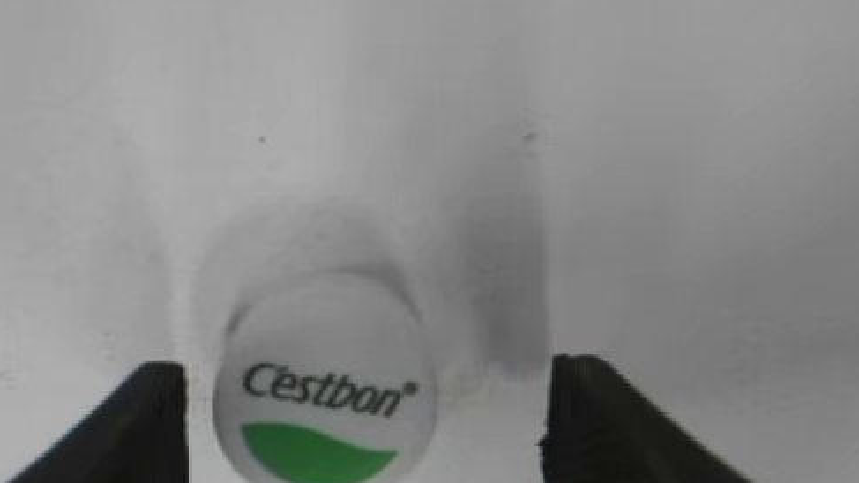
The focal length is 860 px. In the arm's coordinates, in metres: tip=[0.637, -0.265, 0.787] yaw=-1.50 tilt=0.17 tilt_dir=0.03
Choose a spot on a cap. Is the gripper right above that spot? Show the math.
Cap: pixel (320, 409)
Going straight down, the gripper lands at: (372, 425)
Offset right in the image ≈ -0.006 m
Offset up in the image ≈ 0.007 m
Image right, in the arm's axes = (cos(yaw), sin(yaw)) = (cos(-1.50), sin(-1.50)) = (0.071, -0.997)
Image up, in the arm's axes = (-sin(yaw), cos(yaw)) = (0.997, 0.071)
Move = offset right × image right + offset up × image up = -0.006 × (0.071, -0.997) + 0.007 × (0.997, 0.071) = (0.007, 0.006) m
New position = tip + move = (0.637, -0.265) + (0.007, 0.006) = (0.644, -0.259) m
Distance to move = √(0.007² + 0.006²) = 0.009 m
Lined up (within 0.02 m)? 0.009 < 0.02, so yes
